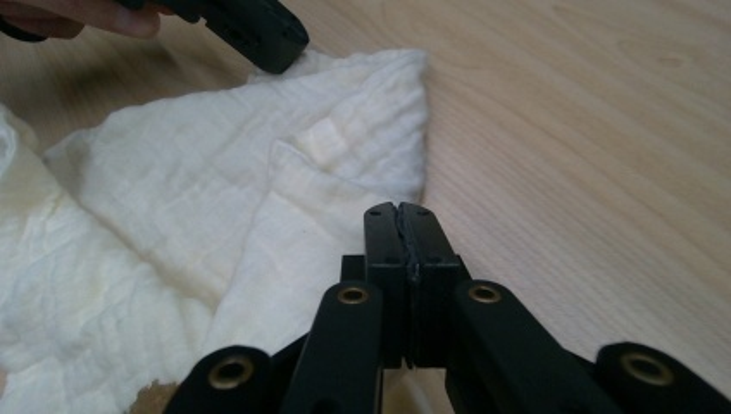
Give me the depth of the cloth near (345, 207).
Answer:
13.0 cm
Please report the distance between the lens and the point at (356, 45).
Answer:
20.2 cm
Estimate the distance from the camera to the point at (688, 218).
Answer:
13.6 cm
Distance of the point at (688, 218) relative to the cloth near (345, 207)?
Answer:
12.5 cm
How far does the point at (35, 192) lie from the point of view of this shot?
Answer:
16.0 cm
Determine the distance from the point at (35, 192) to the point at (378, 73).
Answer:
15.8 cm
Estimate the distance from the camera to the point at (249, 249).
Answer:
12.3 cm
How far does the point at (657, 382) lie from the point of view of this shot?
Answer:
5.4 cm
